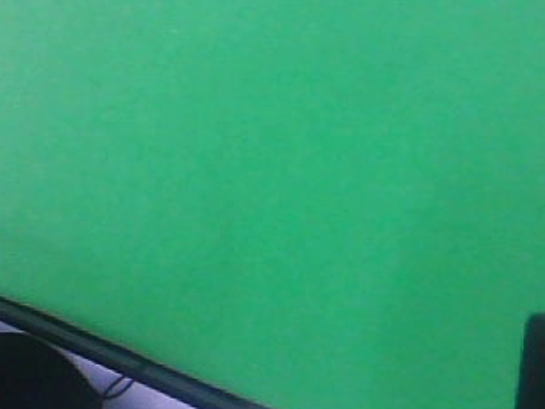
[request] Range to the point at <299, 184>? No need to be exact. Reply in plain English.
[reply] It's 316 millimetres away.
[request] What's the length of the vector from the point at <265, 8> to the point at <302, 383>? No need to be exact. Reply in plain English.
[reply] I get 133 millimetres.
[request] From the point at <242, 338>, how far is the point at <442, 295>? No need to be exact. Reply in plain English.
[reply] Just about 71 millimetres.
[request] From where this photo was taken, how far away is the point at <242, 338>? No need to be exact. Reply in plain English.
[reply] The camera is 319 millimetres from the point at <242, 338>.
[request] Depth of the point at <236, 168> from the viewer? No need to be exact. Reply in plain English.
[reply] That's 319 millimetres.
